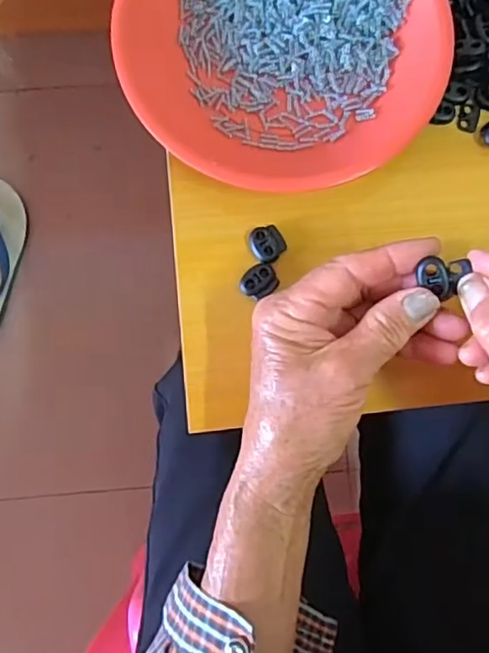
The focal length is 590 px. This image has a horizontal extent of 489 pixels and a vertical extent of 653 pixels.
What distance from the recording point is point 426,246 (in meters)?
0.284

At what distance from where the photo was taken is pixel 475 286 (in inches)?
10.74

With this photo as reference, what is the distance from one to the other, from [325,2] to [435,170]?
0.404 ft

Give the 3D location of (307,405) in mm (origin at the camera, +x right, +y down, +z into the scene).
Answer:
(30, 37, 274)

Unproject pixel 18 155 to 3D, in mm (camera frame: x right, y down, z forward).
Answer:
(-331, -252, 881)

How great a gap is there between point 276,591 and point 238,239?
19.5 centimetres

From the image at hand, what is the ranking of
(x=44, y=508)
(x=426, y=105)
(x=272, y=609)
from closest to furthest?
(x=272, y=609), (x=426, y=105), (x=44, y=508)

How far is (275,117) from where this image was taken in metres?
0.359

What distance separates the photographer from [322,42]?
360 millimetres

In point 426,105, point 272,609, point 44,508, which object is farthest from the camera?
point 44,508

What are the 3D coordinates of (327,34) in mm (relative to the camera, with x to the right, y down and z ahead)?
(51, -179, 359)

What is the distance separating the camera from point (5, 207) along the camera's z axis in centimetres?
85.5

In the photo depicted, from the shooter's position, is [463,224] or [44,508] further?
[44,508]

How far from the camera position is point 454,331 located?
0.938 feet

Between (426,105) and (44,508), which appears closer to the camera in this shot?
(426,105)

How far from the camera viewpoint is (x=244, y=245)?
0.354 metres

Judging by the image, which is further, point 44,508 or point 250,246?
point 44,508

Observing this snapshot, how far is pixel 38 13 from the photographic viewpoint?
0.819 metres

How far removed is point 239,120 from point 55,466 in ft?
2.104

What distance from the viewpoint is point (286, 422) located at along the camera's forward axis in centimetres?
27.7

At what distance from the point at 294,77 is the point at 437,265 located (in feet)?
0.519

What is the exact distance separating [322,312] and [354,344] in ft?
0.074

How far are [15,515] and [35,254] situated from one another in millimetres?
362
